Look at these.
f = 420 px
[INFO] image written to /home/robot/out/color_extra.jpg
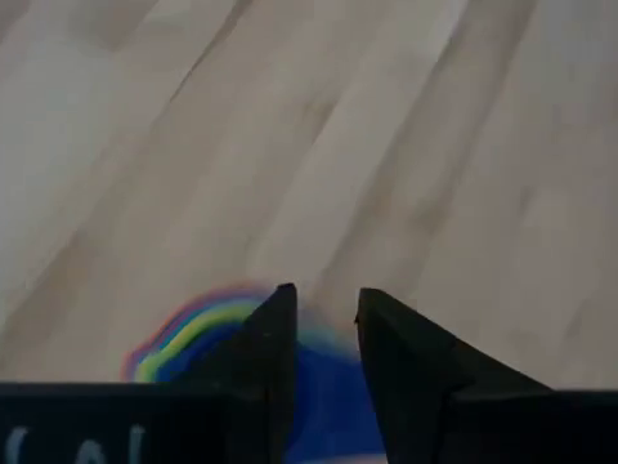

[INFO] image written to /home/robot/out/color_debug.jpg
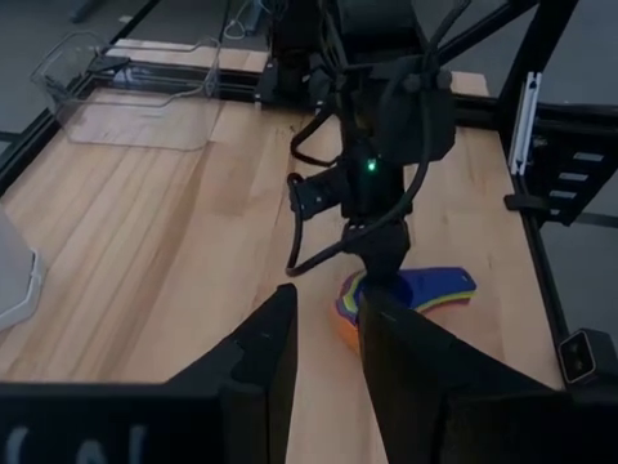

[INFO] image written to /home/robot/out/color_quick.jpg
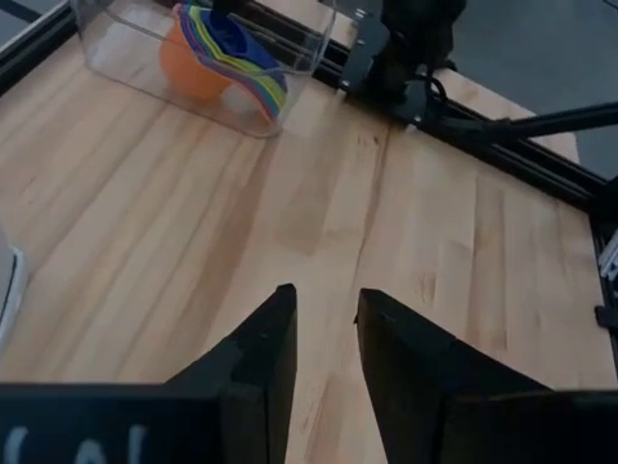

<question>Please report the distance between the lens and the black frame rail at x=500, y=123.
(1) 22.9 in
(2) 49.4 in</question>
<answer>1</answer>
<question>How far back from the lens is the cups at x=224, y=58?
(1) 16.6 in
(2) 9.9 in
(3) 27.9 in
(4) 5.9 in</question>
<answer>1</answer>
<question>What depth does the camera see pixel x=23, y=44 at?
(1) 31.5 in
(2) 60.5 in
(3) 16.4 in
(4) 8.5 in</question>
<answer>3</answer>
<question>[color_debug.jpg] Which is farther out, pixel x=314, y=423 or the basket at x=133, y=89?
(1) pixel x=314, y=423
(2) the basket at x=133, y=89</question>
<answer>2</answer>
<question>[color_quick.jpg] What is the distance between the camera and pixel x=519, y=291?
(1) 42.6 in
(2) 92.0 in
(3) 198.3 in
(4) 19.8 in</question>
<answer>4</answer>
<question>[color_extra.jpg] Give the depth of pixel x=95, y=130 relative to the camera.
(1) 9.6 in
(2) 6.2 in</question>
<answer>1</answer>
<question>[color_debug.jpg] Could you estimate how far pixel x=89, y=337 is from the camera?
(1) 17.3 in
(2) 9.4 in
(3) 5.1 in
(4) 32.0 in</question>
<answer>1</answer>
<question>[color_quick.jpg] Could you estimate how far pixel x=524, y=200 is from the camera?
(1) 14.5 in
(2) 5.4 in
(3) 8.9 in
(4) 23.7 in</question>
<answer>4</answer>
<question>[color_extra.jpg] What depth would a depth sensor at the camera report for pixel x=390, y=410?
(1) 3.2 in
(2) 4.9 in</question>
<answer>1</answer>
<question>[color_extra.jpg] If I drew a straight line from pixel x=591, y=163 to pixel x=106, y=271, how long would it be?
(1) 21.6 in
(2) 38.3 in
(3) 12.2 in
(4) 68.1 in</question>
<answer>3</answer>
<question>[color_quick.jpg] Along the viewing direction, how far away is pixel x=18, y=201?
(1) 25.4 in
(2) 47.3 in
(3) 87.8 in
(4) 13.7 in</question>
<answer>4</answer>
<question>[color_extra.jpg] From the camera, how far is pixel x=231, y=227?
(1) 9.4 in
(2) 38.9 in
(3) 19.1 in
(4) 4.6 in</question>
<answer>1</answer>
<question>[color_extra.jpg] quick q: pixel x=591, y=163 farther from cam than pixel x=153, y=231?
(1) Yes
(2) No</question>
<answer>1</answer>
